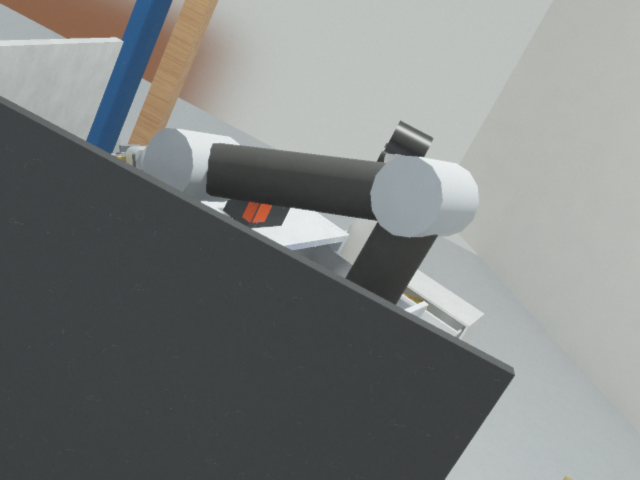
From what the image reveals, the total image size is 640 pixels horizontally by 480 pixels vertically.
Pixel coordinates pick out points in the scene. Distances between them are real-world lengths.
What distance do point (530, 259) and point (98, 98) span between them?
427.0 centimetres

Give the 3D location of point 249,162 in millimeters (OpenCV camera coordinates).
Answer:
(-92, -101, 945)

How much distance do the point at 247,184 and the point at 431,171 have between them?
0.250 m

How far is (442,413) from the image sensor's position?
2.726 ft

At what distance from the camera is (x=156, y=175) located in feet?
3.218

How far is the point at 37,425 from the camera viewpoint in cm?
92.9

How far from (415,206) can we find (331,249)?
0.743 meters

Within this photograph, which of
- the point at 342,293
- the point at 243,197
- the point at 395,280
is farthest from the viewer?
the point at 243,197

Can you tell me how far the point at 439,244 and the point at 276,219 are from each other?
4.466 m

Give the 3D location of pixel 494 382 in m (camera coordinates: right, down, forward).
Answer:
(0.195, 0.160, 0.810)

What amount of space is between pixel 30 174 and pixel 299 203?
1.065ft

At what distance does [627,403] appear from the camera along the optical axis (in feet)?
14.037

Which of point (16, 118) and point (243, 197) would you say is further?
point (243, 197)

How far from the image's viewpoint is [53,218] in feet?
2.768

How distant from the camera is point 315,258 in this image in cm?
160.4

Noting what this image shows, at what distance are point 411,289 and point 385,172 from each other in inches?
64.56

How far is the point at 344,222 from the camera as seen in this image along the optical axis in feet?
16.761

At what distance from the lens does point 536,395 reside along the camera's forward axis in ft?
12.930

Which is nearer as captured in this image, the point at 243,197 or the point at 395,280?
the point at 395,280

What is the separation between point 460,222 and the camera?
89.7 cm

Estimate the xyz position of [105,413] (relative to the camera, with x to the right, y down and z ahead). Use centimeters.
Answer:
(-26.9, 21.8, 90.7)

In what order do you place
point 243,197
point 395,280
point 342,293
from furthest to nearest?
point 243,197
point 395,280
point 342,293
